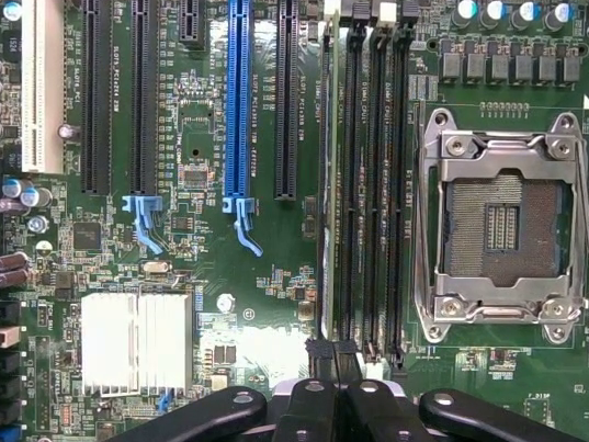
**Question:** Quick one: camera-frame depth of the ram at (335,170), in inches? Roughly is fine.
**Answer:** 7 inches

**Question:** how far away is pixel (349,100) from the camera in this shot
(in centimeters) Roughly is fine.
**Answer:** 19 centimeters

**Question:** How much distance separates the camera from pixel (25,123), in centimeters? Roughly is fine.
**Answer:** 18 centimeters

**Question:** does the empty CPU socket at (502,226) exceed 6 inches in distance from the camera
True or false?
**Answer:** True

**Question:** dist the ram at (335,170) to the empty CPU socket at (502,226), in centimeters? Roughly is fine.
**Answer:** 8 centimeters

